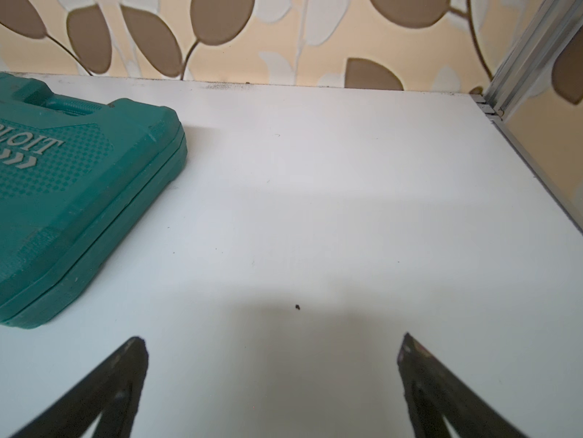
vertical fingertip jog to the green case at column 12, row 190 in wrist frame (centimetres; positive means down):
-2.7
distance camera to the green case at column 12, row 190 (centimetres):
16.8
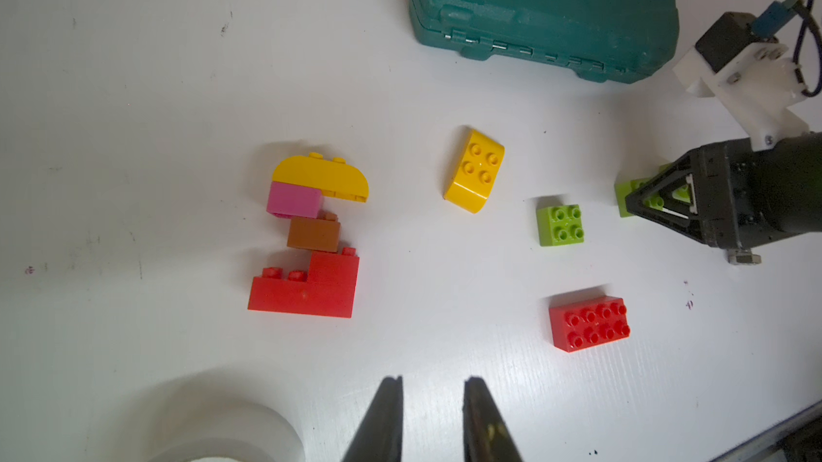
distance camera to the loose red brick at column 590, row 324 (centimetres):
27.1
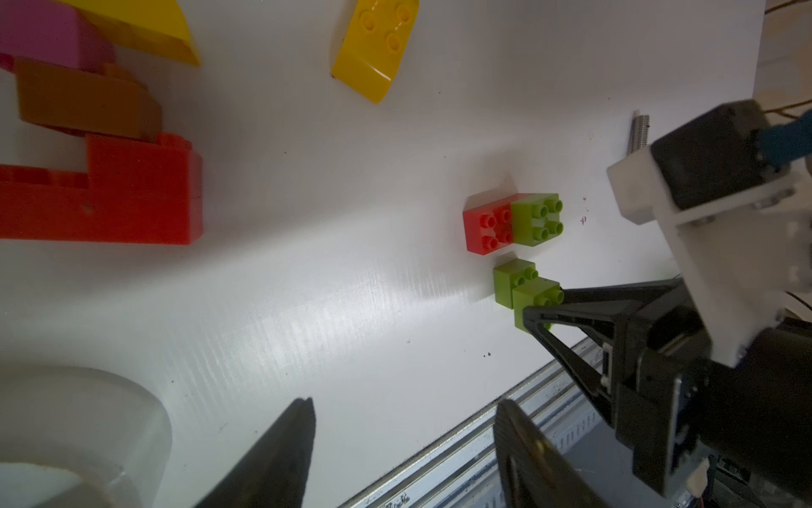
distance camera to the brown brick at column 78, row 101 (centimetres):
10.2
